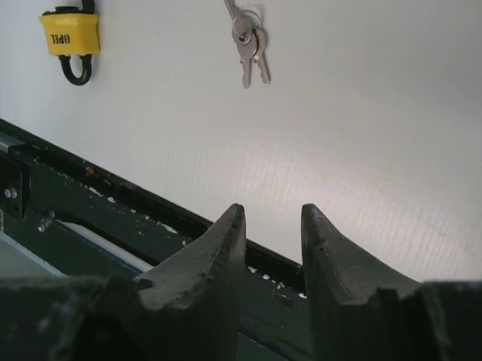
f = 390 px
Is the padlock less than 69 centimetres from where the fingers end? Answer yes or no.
Yes
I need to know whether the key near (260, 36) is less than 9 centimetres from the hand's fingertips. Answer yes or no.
No
